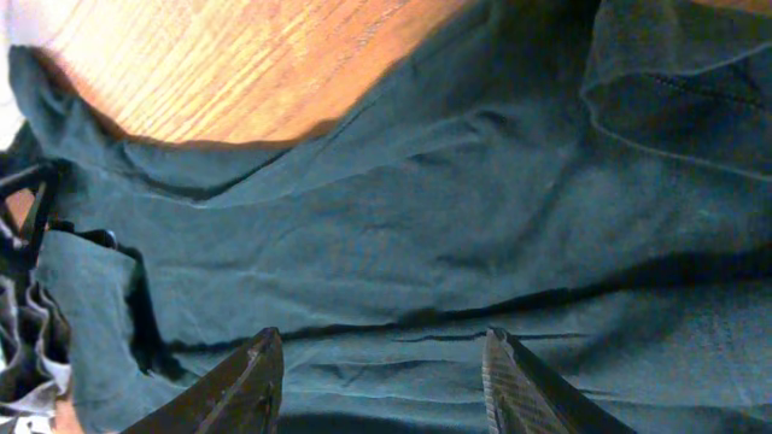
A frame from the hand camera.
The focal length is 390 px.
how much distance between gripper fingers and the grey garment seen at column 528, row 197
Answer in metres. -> 0.097 m
